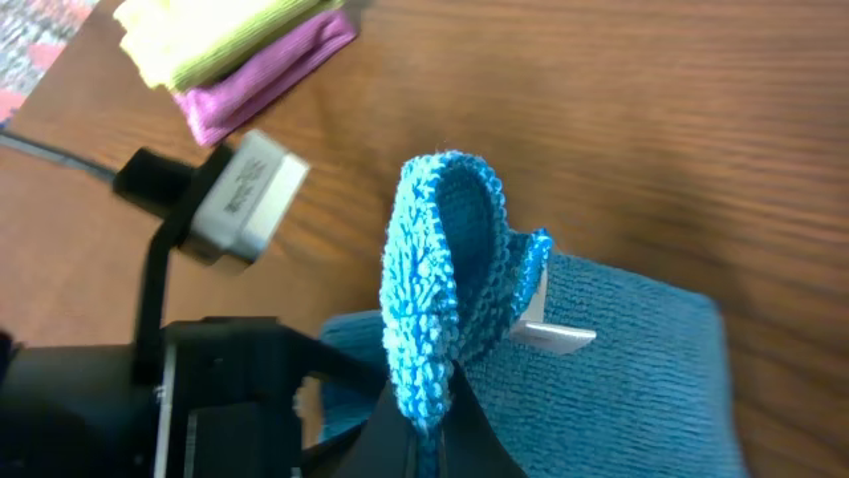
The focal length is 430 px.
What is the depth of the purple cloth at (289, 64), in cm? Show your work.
Physical size ≈ 14.9 cm
Endpoints: (189, 122), (353, 29)
Apparent size = sqrt((353 - 189)^2 + (122 - 29)^2) = 189 px
Depth = focal length * physical size / apparent size = 430 * 14.9 / 189 = 33.9 cm
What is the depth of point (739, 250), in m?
0.17
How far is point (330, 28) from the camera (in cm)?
32.4
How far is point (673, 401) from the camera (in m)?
0.15
